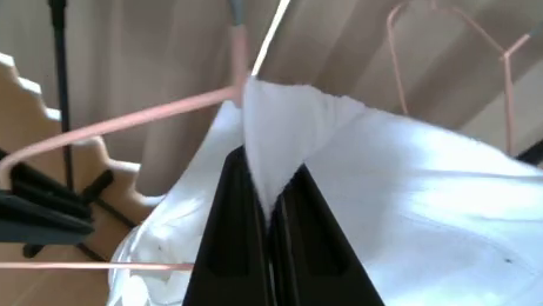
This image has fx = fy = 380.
Relative to the camera, the spot at 431,13 sits at a depth of 63.5 cm.
The actual distance between the spot at 99,91 and the spot at 212,52 is close to 49.7 cm.
Seen from the camera, the spot at 114,108 lies at a depth of 118.8 cm.
When the spot at 99,91 and the spot at 212,52 are compared by distance to the camera, the closer is the spot at 212,52.
From the look of it, the spot at 95,184 is 132.3 cm from the camera.
The spot at 461,52 sits 65.1 cm from the camera.
